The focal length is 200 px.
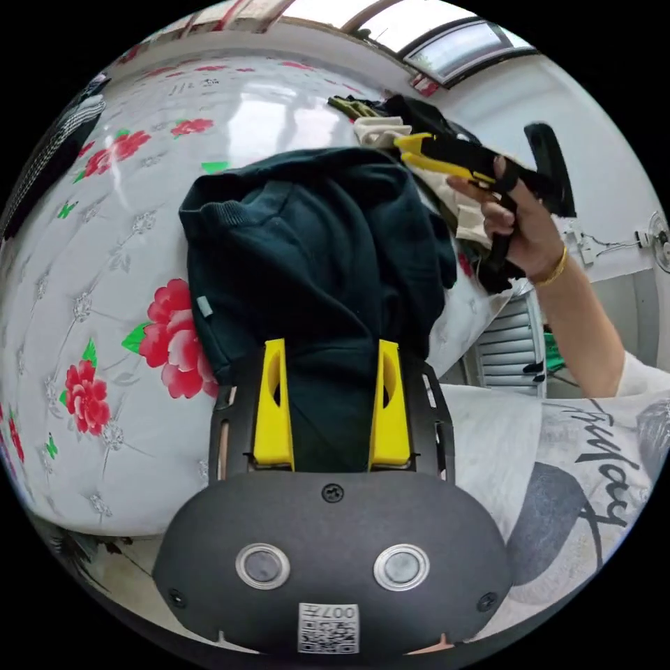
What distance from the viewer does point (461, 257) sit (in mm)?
508

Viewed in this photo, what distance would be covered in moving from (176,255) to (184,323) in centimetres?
9.0

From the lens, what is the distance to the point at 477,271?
53.3cm

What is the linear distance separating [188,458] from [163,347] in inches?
4.98

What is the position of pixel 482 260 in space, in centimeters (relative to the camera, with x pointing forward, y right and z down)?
(51.8, 48.7, -26.5)

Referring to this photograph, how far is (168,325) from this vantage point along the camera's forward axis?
0.173m

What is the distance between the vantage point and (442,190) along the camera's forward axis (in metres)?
0.449

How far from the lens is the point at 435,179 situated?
0.445 metres

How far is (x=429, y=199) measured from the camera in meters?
0.492

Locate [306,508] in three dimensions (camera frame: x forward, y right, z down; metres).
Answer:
(0.043, -0.009, 0.047)

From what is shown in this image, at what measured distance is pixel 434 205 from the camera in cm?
49.6

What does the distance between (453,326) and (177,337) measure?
19.98 inches

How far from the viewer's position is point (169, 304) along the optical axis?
0.176 meters

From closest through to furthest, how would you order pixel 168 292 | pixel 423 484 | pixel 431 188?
pixel 423 484
pixel 168 292
pixel 431 188

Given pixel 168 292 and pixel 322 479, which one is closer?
pixel 322 479

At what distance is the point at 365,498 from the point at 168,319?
0.247 m

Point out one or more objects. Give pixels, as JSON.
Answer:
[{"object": "dark green long sleeve", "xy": [315, 265]}, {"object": "flowered mattress", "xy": [105, 293]}]

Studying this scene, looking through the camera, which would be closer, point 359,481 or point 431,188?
point 359,481
